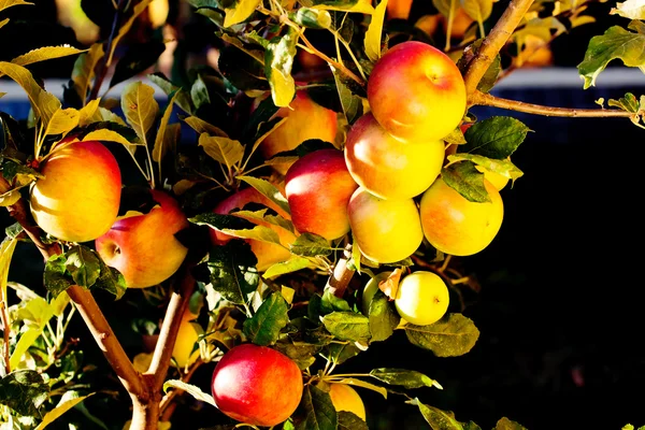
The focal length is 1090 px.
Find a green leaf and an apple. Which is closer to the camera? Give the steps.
Green leaf: at (281, 67), depth ≈ 76.4 cm
Apple: at (77, 191), depth ≈ 88.8 cm
Compare the depths: 76.4 < 88.8
Closer to the camera: green leaf
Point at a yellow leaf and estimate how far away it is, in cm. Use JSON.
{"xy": [45, 54], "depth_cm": 87.3}
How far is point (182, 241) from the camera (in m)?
1.04
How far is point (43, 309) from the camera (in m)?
1.08
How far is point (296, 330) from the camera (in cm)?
94.6
